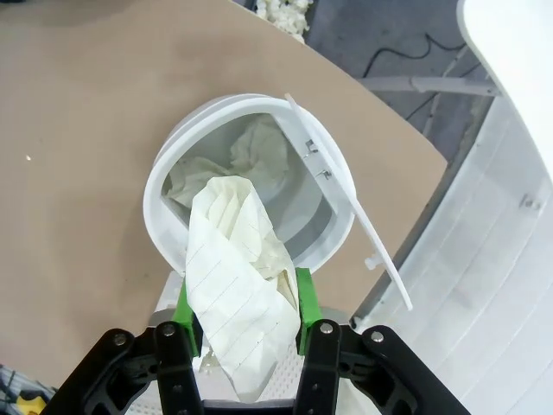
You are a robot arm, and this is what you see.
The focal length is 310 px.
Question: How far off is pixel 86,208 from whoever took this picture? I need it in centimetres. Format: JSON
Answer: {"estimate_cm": 29.3}

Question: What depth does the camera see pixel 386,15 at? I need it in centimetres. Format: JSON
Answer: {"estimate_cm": 111.9}

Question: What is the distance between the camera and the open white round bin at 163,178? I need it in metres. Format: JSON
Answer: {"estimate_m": 0.177}

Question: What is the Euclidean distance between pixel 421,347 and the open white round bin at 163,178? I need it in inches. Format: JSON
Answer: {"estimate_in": 58.3}

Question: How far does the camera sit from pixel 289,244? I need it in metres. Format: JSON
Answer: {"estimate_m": 0.262}

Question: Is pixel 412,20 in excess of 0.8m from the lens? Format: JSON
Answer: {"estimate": true}

